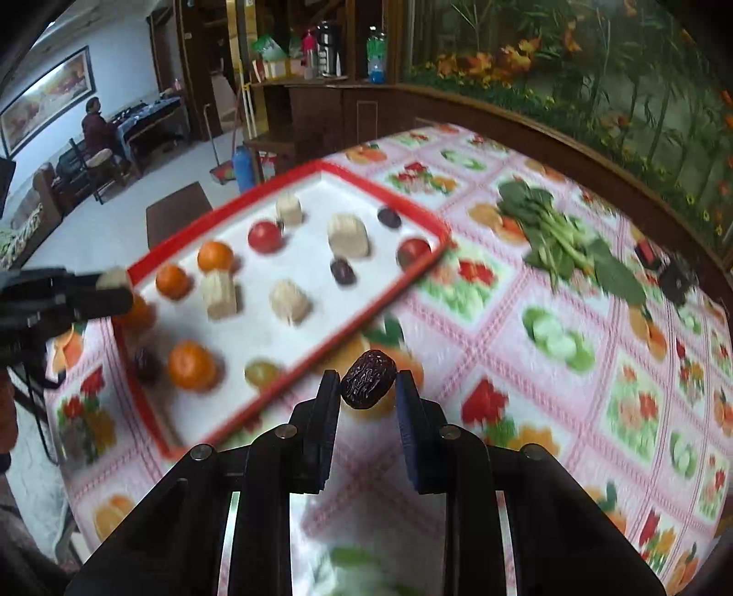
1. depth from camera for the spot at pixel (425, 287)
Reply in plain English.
Along the camera's viewing axis, the spot at pixel (425, 287) is 243 mm out.
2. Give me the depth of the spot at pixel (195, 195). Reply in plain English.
The distance from the camera to the spot at pixel (195, 195) is 864 mm.
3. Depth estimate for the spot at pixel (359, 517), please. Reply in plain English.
The distance between the lens and the spot at pixel (359, 517) is 135 mm.
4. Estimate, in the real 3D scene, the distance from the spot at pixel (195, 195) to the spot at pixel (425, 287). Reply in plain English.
The spot at pixel (425, 287) lies at a distance from the spot at pixel (195, 195) of about 1006 mm.
